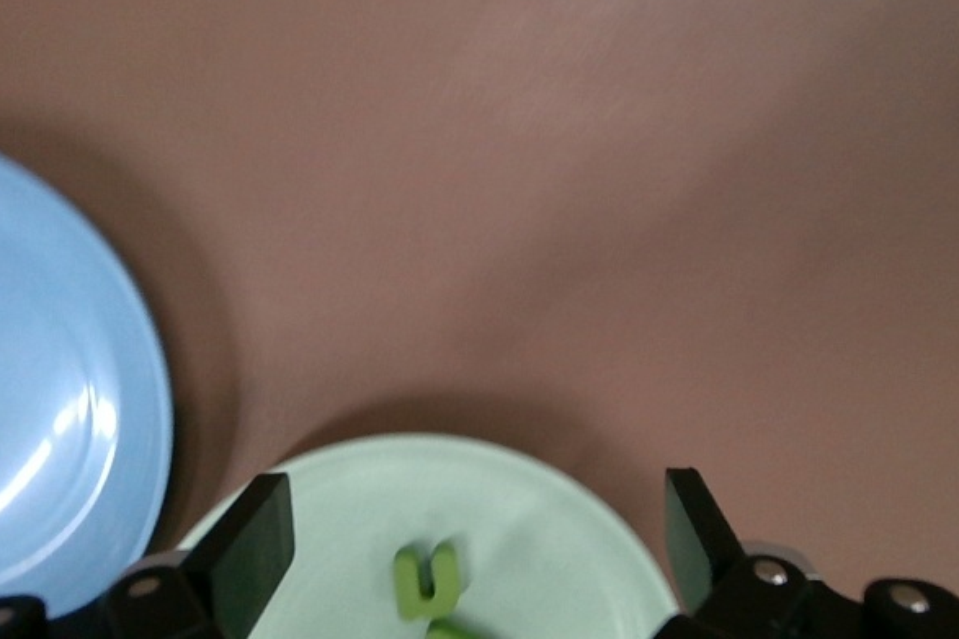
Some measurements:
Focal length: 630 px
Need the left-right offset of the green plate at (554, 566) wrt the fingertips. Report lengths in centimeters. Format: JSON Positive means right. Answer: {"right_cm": 2.3}
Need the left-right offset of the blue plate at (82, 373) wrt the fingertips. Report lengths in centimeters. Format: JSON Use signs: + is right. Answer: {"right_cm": -14.7}
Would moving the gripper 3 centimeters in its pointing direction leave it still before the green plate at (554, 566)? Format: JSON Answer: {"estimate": true}
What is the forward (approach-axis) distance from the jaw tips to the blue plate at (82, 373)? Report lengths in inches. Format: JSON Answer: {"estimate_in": 2.5}
